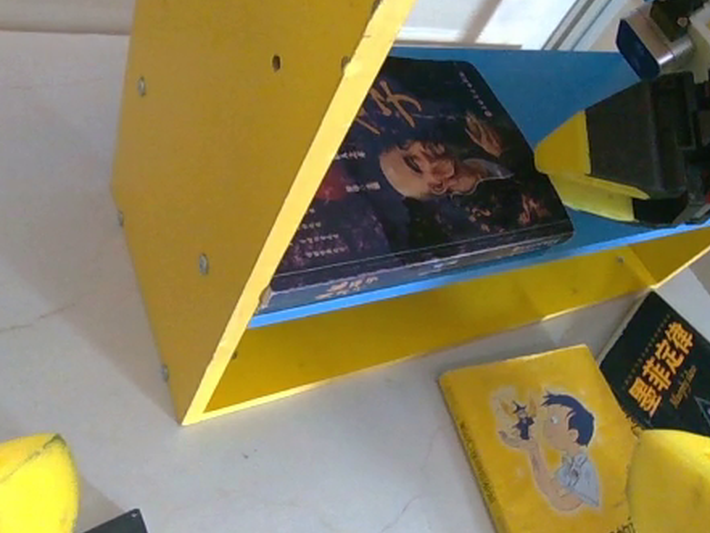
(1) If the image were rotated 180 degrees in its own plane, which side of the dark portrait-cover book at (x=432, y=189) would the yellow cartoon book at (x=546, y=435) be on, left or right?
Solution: left
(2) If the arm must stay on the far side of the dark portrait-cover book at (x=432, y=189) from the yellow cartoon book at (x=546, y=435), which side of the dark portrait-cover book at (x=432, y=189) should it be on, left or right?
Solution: left
